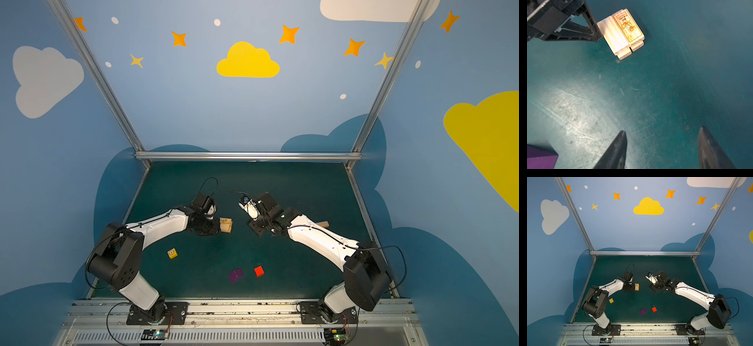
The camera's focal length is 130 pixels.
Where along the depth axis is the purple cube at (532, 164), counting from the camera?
21.5 cm
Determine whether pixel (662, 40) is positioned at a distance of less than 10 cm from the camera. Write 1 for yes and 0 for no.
0
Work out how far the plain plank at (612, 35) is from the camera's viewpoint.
21.5 cm
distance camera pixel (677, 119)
22.7 cm
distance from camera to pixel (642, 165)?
22.6 cm
